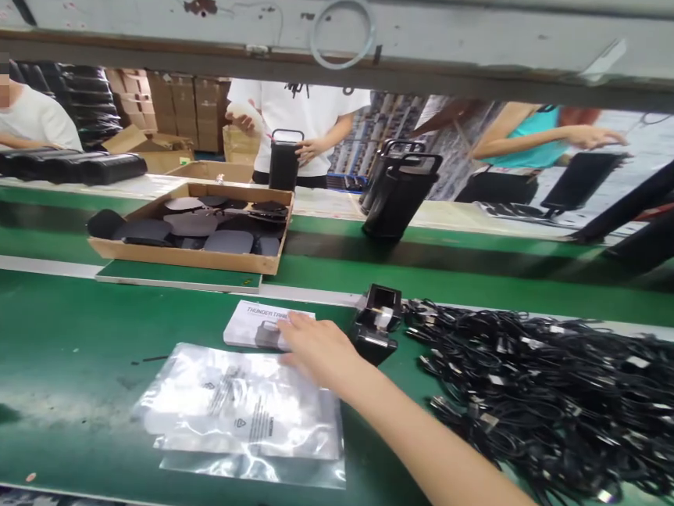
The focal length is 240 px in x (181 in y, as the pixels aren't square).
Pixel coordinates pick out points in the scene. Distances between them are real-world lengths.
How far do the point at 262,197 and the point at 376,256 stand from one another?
420mm

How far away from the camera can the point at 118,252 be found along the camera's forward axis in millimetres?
369

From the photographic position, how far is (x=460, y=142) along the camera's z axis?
273.4cm

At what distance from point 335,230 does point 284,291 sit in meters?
0.754

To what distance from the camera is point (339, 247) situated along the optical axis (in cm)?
123.3

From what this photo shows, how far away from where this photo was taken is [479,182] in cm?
135.9

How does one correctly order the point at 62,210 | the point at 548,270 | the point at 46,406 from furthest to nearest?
the point at 548,270, the point at 62,210, the point at 46,406

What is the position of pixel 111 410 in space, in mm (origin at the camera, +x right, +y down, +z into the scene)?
(-245, 230, 212)

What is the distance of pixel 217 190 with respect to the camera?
71.4 cm

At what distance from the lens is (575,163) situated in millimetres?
1003

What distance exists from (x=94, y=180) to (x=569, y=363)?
1.291m

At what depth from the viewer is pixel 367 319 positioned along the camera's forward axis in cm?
37.9

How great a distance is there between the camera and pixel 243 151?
5.641 feet

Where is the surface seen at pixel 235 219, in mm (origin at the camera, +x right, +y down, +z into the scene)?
(-223, -98, 504)

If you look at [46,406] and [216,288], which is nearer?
[46,406]

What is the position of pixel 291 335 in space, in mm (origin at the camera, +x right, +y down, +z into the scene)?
(-53, 128, 276)

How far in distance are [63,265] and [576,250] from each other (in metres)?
1.429

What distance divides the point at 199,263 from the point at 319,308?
0.781 ft

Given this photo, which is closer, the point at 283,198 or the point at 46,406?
the point at 46,406

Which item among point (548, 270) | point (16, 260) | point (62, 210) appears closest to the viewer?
point (16, 260)

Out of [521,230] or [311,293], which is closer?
[311,293]

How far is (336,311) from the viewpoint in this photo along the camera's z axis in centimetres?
43.2

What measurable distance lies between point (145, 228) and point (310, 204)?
21.65 inches
